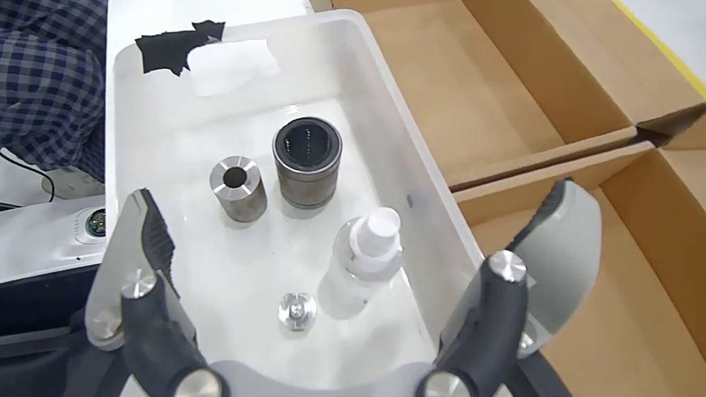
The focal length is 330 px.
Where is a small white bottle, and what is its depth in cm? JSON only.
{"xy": [368, 253], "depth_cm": 16.1}
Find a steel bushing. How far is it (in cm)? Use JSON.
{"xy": [238, 188], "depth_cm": 25.0}
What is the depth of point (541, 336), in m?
0.085
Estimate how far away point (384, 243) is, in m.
0.152
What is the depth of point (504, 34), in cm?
39.1
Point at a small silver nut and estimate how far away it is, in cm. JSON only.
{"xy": [297, 312], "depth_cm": 21.1}
